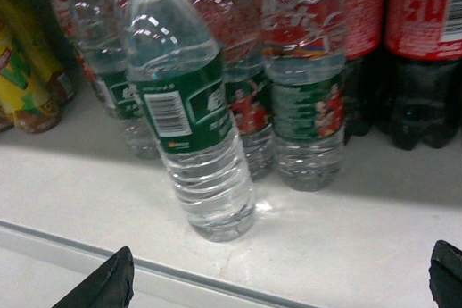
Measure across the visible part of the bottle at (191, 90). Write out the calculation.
Real span ≈ 5.1 cm
Edges: (143, 103), (222, 83)
Apparent span = √((222 - 143)² + (103 - 83)²) = 81 px
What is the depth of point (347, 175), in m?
0.349
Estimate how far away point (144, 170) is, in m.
0.412
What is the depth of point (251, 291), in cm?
27.9
